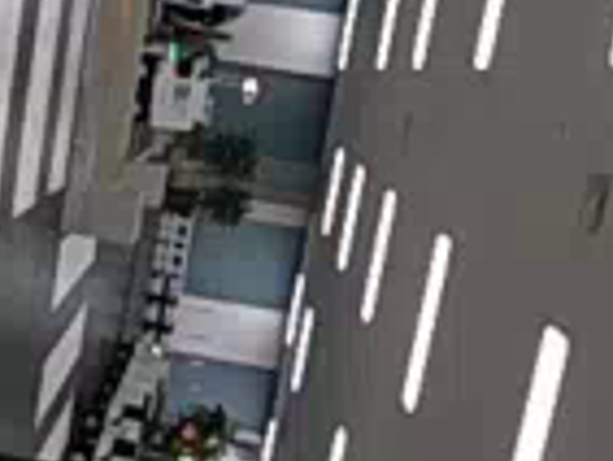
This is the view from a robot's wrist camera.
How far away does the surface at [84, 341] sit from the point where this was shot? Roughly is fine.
903 centimeters
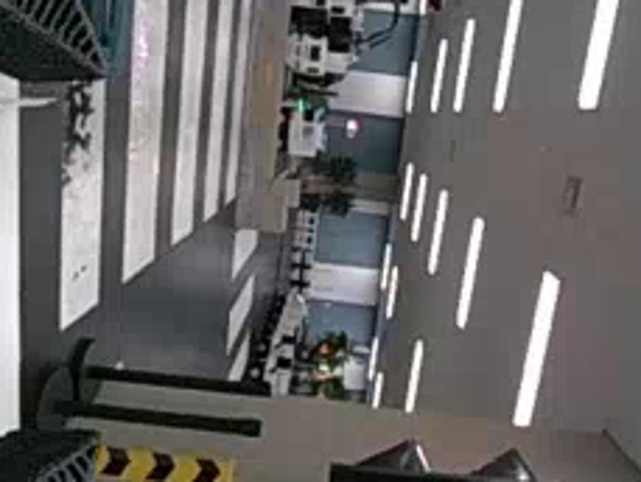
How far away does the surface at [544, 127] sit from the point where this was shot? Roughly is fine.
492 centimeters
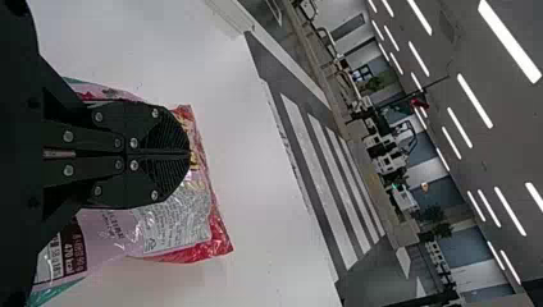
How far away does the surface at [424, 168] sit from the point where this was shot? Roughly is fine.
1380 centimeters
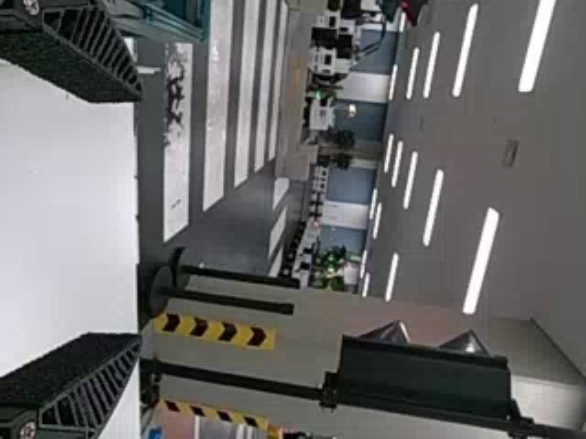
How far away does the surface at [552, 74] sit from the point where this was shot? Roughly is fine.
327 centimeters
